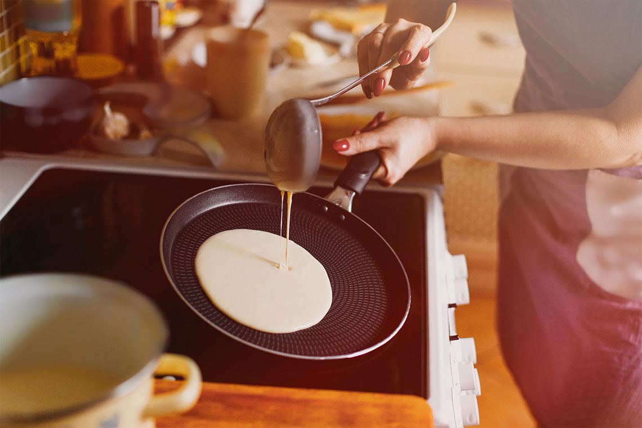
20 centimeters of clearance, enough for the black frying pan at [324, 239]? Return a boolean.
False

How much length does the pancake batter at [262, 280] have? Measure in centimetres.
Approx. 13.4 centimeters.

How far into the scene is the black frying pan at [324, 239], counting from the camera? Measure in centimetres.
Approx. 88.8 centimeters.

